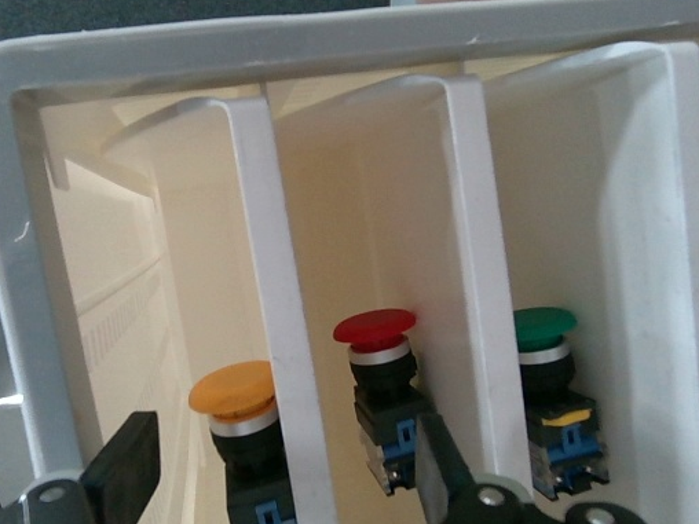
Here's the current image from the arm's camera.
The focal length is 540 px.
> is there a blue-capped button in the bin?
No, none with a blue cap
> How long would a straight line from the green-capped button located at (545, 326) to the red-capped button located at (376, 333) be (inches)?
2.9 in
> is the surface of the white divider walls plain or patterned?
Plain, no pattern
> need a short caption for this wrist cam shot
Mushroom-head push buttons sit in separate compartments of a white divided bin, with black gripper fingers at the bottom edge.
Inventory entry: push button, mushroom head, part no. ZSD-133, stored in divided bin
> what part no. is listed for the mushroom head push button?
The listed part number is ZSD-133.
> The point at (44, 237) further away than the point at (615, 491)?
No
> Which one's nearer, the red-capped button located at (376, 333) or the point at (22, 250)?
The point at (22, 250)
> Checking: how far is the point at (14, 129) from my camera right now (inches)?
5.0 in
